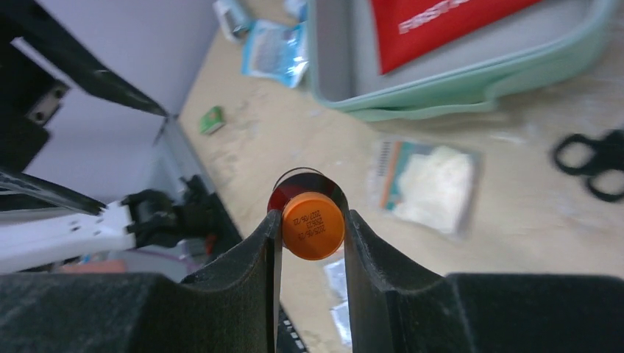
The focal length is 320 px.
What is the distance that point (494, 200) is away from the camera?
307mm

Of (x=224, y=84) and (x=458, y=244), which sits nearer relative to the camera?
(x=458, y=244)

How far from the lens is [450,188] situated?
32.0cm

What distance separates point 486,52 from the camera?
30.7cm

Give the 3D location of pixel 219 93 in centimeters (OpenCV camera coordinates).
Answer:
(-19.0, -17.1, 61.5)

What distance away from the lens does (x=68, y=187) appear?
0.71m

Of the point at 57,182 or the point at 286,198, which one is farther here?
the point at 57,182

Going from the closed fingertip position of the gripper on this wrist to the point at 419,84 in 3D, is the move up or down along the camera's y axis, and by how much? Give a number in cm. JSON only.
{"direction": "up", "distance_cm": 9.9}

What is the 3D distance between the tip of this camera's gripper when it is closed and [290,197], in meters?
0.02

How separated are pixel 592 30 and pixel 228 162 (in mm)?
518

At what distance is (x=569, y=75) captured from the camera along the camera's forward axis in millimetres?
266

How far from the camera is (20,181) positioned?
0.17 m

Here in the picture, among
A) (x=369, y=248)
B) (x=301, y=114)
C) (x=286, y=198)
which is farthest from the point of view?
(x=301, y=114)

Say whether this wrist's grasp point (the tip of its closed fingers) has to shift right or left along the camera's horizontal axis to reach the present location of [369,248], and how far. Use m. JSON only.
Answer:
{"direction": "right", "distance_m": 0.017}

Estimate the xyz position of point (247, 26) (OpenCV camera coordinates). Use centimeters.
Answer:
(-12.1, -26.6, 54.5)

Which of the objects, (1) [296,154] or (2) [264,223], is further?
(1) [296,154]

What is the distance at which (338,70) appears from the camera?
38.4 cm

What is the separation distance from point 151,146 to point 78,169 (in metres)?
0.16

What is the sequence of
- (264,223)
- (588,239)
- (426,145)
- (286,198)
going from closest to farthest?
1. (264,223)
2. (286,198)
3. (588,239)
4. (426,145)

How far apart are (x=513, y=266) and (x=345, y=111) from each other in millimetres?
223

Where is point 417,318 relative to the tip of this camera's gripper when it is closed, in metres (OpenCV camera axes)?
(0.016, 0.004, -0.105)

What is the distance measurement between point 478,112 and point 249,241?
0.30 meters

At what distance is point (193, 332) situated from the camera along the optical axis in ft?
0.14

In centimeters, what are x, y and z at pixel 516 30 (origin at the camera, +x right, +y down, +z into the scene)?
(18.3, -13.9, 29.0)

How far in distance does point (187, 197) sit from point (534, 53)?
0.61 m

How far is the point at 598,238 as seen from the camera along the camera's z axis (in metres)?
0.26

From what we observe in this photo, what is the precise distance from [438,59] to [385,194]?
0.16 metres
